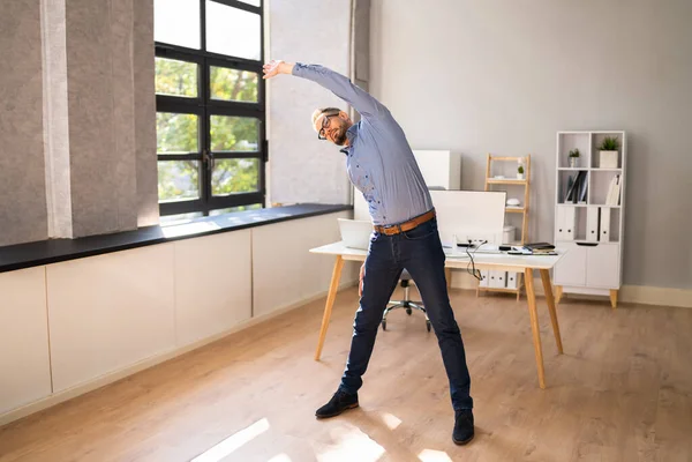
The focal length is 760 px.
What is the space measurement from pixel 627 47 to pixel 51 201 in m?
5.15

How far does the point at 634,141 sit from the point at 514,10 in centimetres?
170

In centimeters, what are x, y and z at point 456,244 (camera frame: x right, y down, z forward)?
(72, 9, 496)

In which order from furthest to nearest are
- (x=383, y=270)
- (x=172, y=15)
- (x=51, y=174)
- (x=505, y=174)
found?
1. (x=505, y=174)
2. (x=172, y=15)
3. (x=51, y=174)
4. (x=383, y=270)

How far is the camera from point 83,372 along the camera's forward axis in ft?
14.5

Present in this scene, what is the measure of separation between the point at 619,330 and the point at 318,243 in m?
2.73

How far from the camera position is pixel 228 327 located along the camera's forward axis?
18.9ft

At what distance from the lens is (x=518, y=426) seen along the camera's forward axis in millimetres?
3936

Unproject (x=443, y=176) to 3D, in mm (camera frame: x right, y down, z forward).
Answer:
(937, -527, 7324)

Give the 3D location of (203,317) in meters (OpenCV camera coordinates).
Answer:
(-1.02, 0.62, 5.47)

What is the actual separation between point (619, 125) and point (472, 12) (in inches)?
71.7

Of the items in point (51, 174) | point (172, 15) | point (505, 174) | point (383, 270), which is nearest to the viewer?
point (383, 270)

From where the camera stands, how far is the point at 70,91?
4.73 meters

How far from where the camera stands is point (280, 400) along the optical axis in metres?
4.34

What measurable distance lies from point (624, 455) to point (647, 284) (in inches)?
150

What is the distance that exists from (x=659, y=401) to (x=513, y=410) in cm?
88

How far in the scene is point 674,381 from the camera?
4719mm

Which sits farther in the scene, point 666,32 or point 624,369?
point 666,32

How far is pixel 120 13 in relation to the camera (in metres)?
5.09

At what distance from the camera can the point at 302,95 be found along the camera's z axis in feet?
25.0

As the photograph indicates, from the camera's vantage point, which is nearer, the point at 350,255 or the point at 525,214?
the point at 350,255

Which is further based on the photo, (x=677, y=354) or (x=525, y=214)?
(x=525, y=214)

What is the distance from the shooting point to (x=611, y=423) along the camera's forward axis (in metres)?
3.99
